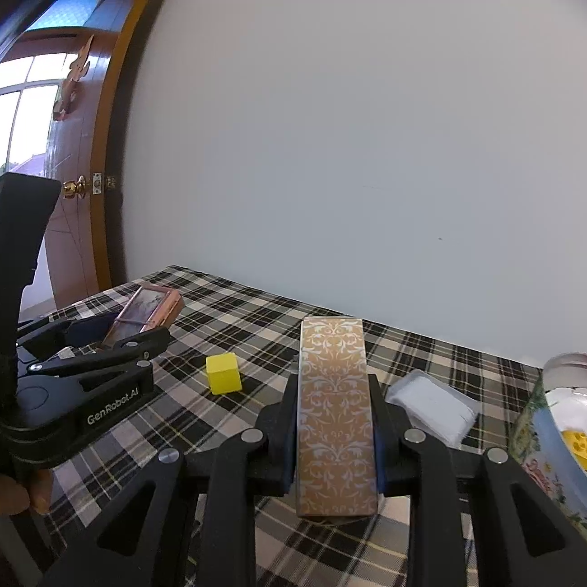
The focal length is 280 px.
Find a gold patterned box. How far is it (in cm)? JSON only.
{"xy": [335, 443], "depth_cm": 8.3}
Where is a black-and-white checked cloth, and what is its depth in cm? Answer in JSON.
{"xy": [225, 314], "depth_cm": 37.4}
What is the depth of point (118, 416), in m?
0.087
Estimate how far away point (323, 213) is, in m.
0.388
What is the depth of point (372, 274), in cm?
38.8
